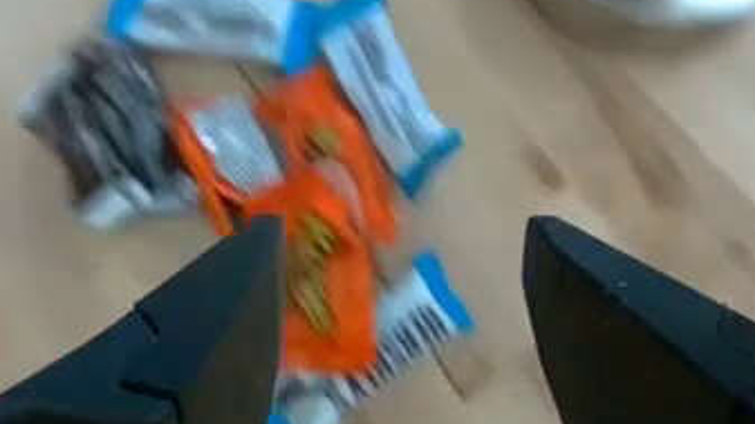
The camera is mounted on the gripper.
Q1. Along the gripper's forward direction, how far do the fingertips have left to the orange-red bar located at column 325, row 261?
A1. 5.4 in.

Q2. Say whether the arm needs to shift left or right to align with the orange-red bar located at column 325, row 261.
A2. Left.

